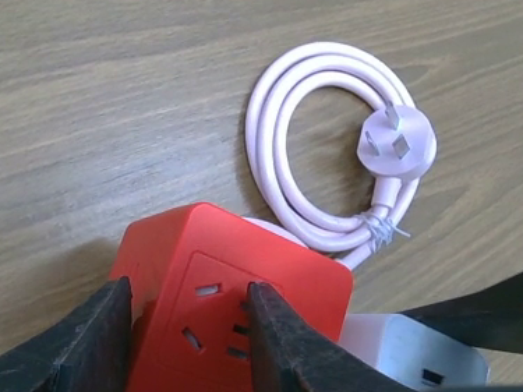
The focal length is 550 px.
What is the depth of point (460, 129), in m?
0.317
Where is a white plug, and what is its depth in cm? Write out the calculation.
Pixel: (396, 141)
Edge pixels: (361, 135), (435, 148)
Apparent size = √((435 - 361)² + (148 - 135)²) = 75 px
Physical size ≈ 3.4 cm
Depth = focal length · physical size / apparent size = 550 · 3.4 / 75 = 24.9 cm
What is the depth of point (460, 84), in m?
0.320
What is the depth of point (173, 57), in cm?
24.3
